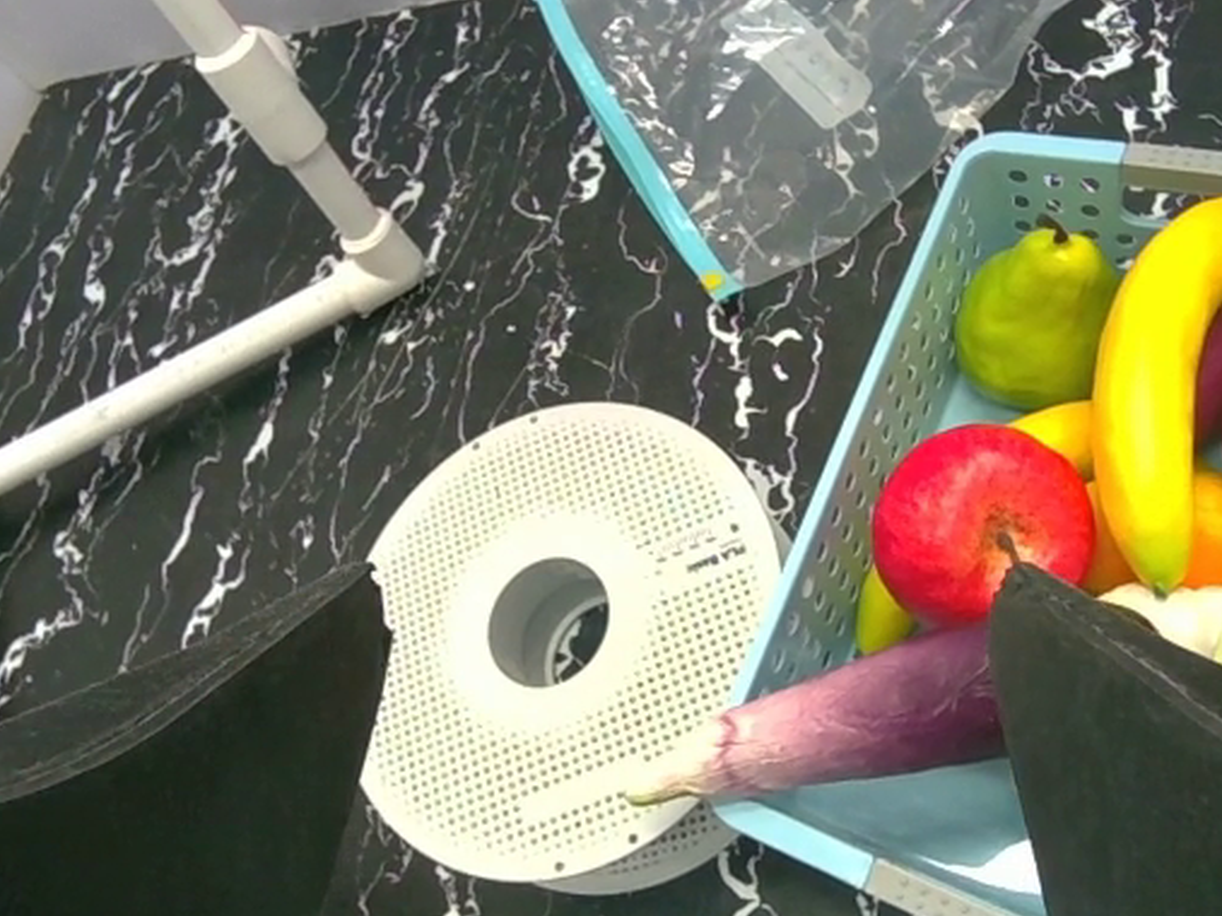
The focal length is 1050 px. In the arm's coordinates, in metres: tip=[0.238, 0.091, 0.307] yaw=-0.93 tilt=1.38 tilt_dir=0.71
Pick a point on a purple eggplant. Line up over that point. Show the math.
Purple eggplant: pixel (856, 724)
Spot straight below the gripper: (956, 842)
Gap right in the picture ≈ -0.014 m
Gap up in the picture ≈ 0.023 m
Picture right, in the arm's axes = (cos(yaw), sin(yaw)) = (cos(-0.93), sin(-0.93)) = (0.598, -0.802)
Picture up, in the arm's axes = (-sin(yaw), cos(yaw)) = (0.802, 0.598)
Move = gap right × picture right + gap up × picture up = -0.014 × (0.598, -0.802) + 0.023 × (0.802, 0.598) = (0.010, 0.025) m
Target = tip + move = (0.238, 0.091) + (0.010, 0.025) = (0.248, 0.116) m
Length of the move = √(0.010² + 0.025²) = 0.027 m
Lined up before the move (within 0.02 m)? 0.027 ≥ 0.02, so no
